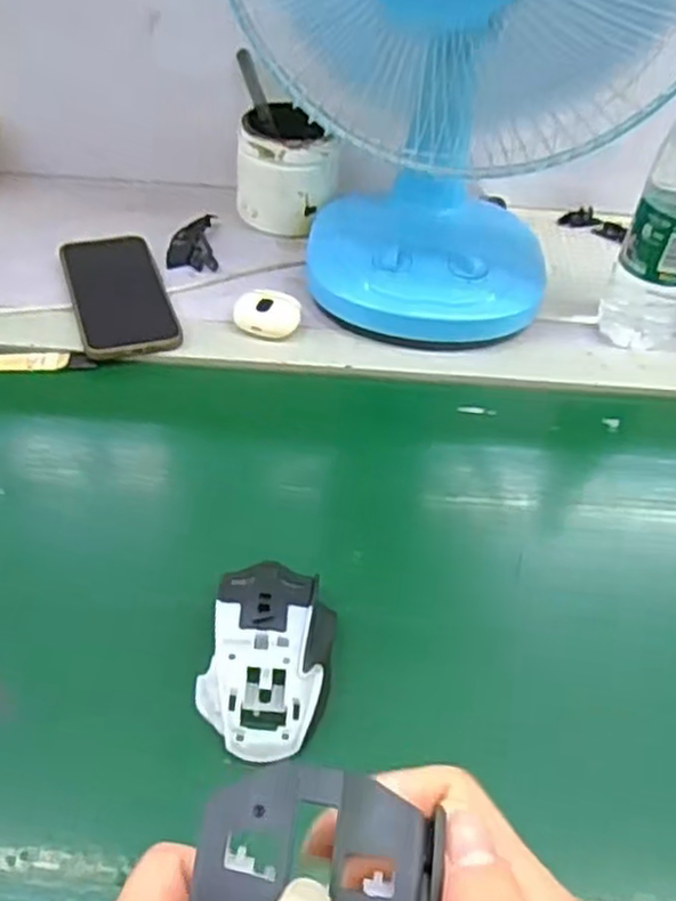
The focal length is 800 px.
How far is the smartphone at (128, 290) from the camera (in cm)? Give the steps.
Opposite edges: (105, 238), (136, 356)
Actual size across the line of sight ≈ 10.1 cm
Size in the image = √((136 - 105)² + (356 - 238)²) = 122 px
Distance = focal length · actual size / size in the image = 800 · 10.1 / 122 = 66.2 cm
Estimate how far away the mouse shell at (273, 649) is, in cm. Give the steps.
Opposite edges: (288, 568), (244, 762)
Actual size across the line of sight ≈ 10.6 cm
Size in the image = √((288 - 244)² + (762 - 568)²) = 199 px
Distance = focal length · actual size / size in the image = 800 · 10.6 / 199 = 42.6 cm
